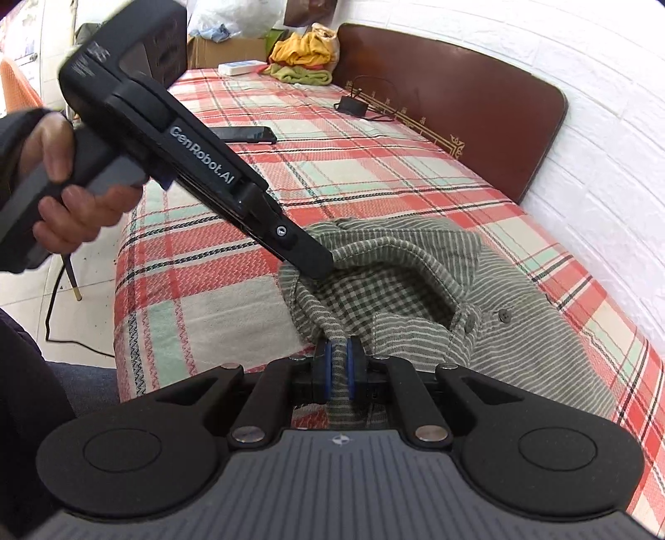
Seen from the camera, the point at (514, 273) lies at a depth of 24.1cm.
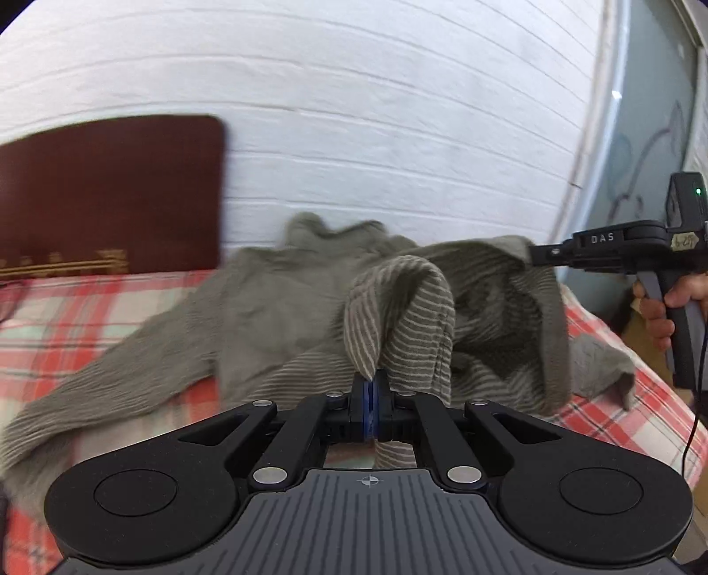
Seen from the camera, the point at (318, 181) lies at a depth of 53.4cm.
